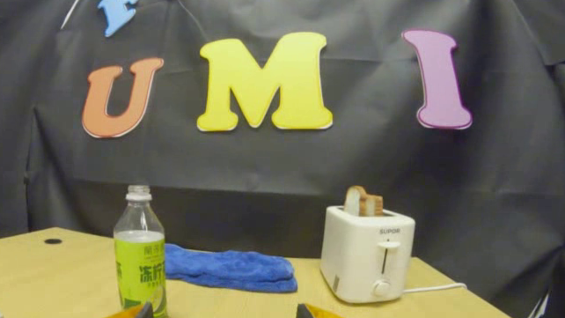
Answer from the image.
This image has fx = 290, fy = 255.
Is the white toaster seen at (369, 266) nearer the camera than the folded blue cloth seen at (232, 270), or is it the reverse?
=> white toaster
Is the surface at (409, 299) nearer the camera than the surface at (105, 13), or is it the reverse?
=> surface at (409, 299)
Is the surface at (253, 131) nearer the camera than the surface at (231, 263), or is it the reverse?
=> surface at (231, 263)
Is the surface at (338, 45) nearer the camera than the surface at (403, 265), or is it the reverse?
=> surface at (403, 265)
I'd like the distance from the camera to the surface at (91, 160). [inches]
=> 30.1
